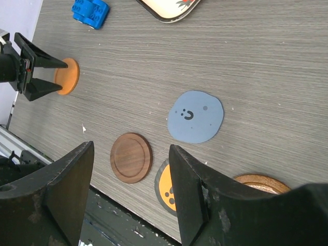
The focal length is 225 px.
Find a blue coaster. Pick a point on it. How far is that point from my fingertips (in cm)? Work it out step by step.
Where the fingertips would meet: at (129, 149), depth ≈ 14.9 cm
Blue coaster: at (195, 116), depth ≈ 34.4 cm
Ahead = object depth - fingertip depth = 34.4 - 14.9 = 19.5 cm
Right of the fingertips ≈ 9.8 cm
Down from the fingertips ≈ -3.0 cm
Distance = sqrt(ahead^2 + right^2 + down^2) = sqrt(19.5^2 + 9.8^2 + (-3.0)^2) = 22.0 cm
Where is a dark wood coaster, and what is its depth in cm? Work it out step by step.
Pixel: (130, 157)
Opposite edges: (131, 132), (131, 183)
Size in pixels = 183 - 132 = 51 px
True size ≈ 8.9 cm
Distance from the camera = focal length * true size / size in pixels = 225 * 8.9 / 51 = 39.3 cm
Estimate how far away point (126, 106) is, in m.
0.426
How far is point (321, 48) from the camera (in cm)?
26.6
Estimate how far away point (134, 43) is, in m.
0.433
